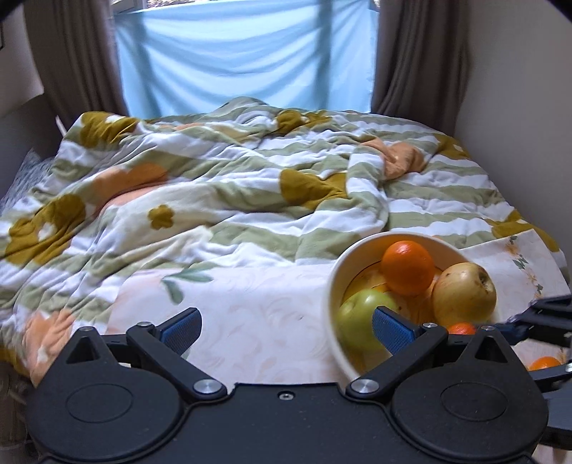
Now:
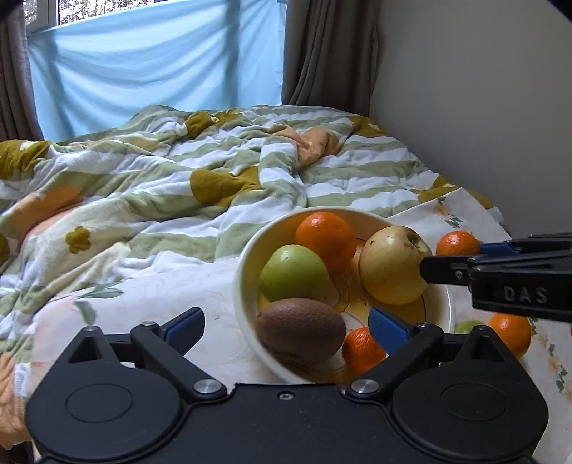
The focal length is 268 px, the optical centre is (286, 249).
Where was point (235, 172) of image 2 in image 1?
[322, 176]
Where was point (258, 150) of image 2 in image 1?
[347, 157]
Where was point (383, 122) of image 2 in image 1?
[467, 144]
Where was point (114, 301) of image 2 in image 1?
[203, 286]
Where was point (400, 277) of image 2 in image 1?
[465, 311]
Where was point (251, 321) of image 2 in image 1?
[333, 324]
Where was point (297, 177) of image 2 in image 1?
[382, 191]
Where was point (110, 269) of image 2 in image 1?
[190, 250]
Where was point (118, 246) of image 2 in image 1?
[201, 230]
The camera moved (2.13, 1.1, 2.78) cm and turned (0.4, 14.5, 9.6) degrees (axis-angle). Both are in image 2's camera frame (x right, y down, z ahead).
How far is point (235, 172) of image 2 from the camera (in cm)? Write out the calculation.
Same point in image 1: (322, 176)
Lens distortion: small
With the camera's turn undone = (322, 176) rotated by (-0.4, -14.5, -9.6) degrees = (242, 178)
Shift in x = 242 − 235 = 7 px, too small to triangulate
Depth ≈ 68.7 cm
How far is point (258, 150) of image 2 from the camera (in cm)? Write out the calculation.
Same point in image 1: (347, 157)
Lens distortion: too large to triangulate
Depth ≈ 75.3 cm
